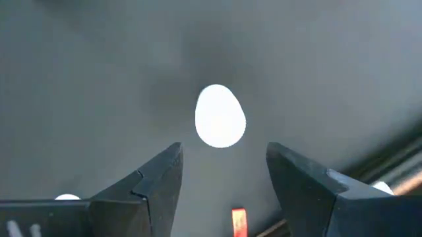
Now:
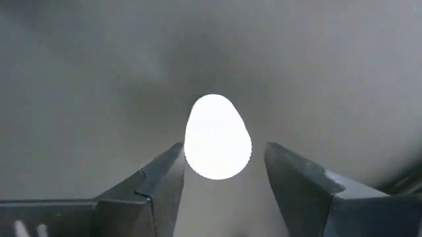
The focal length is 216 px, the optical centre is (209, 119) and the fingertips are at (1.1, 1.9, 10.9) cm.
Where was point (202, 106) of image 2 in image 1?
[207, 95]
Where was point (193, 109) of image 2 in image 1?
[201, 96]
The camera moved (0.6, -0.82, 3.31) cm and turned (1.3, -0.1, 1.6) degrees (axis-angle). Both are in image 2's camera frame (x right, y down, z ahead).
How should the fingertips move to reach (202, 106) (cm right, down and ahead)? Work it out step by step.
Same point in image 1: (207, 95)
Lens distortion: small
Without the rotation = (207, 95) rotated by (-1.3, 0.1, -1.6) degrees = (207, 100)
Shift in y = 100 - 106 = -6 px, too small to triangulate
Estimated depth: about 13.4 cm
Right of the camera = (x - centre x) * depth / focal length = (202 - 209) * 13.4 / 216 = -0.4 cm
Down from the camera = (y - centre y) * depth / focal length = (106 - 119) * 13.4 / 216 = -0.8 cm
From the fingertips = (right, down, depth) - fingertips = (-0.4, -0.8, 13.4) - (1.1, 1.9, 10.9) = (-1.5, -2.7, 2.5) cm
Would closing now pinch that exact spot? no
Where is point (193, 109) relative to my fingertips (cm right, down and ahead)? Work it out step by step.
Same point in image 1: (201, 96)
Lens distortion: small
Without the rotation = (201, 96) rotated by (-1.3, 0.1, -1.6) degrees = (201, 101)
Shift in x = 201 - 193 = 8 px, too small to triangulate
Estimated depth: about 13.8 cm
Right of the camera = (x - centre x) * depth / focal length = (193 - 209) * 13.8 / 216 = -1.0 cm
Down from the camera = (y - centre y) * depth / focal length = (109 - 119) * 13.8 / 216 = -0.6 cm
From the fingertips = (right, down, depth) - fingertips = (-1.0, -0.6, 13.8) - (1.1, 1.9, 10.9) = (-2.1, -2.5, 2.9) cm
Would closing now pinch that exact spot? no
